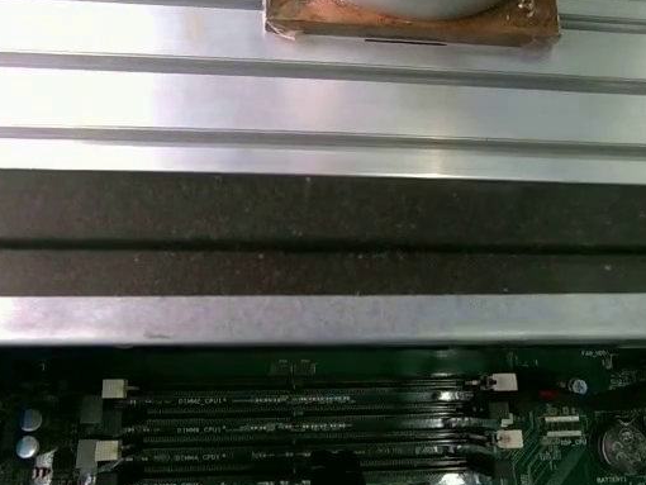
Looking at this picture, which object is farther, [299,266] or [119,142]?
[119,142]

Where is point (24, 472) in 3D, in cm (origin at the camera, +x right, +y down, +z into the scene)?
(-10.8, 8.3, 17.4)

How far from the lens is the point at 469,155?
0.261 meters

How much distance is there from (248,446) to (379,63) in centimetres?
19.7

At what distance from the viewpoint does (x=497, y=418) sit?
0.181 m

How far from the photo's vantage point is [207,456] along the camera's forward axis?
182mm

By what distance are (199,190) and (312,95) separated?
0.709 ft

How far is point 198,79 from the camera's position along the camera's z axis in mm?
253

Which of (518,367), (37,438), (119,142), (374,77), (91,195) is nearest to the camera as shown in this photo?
(91,195)

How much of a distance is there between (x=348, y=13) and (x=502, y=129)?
0.100 meters

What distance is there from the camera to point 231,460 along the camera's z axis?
7.20 inches

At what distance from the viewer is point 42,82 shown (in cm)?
24.2

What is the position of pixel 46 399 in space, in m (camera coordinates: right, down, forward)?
(-0.104, 0.059, 0.182)

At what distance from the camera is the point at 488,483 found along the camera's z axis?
192mm

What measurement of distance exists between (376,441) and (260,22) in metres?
0.211

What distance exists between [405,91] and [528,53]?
0.245 ft

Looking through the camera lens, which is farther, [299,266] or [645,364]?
[645,364]

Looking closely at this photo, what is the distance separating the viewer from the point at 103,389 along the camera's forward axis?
0.168 meters

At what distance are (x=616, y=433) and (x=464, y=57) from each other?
19.6cm

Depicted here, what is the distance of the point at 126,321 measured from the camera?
0.166ft

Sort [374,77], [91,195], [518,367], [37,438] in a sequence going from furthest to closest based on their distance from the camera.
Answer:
[374,77]
[518,367]
[37,438]
[91,195]

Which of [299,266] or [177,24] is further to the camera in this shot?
[177,24]

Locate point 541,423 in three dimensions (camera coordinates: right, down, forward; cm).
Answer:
(8.9, 7.4, 20.1)
